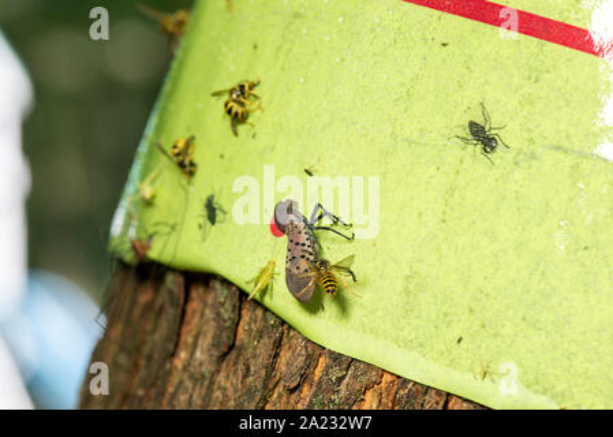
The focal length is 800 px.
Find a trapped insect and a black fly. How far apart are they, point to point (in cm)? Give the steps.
Trapped insect: pixel (302, 245), depth ≈ 20.3 cm
Black fly: pixel (483, 135), depth ≈ 18.4 cm
Gap in the image plane ≈ 4.9 cm
Depth gap = 20.3 − 18.4 = 1.9 cm
Distance = √(gap in the image plane² + depth gap²) = √(4.9² + 1.9²) = 5.3 cm
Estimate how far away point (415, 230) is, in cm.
19.0
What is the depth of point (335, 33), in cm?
20.6
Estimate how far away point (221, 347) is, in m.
0.231
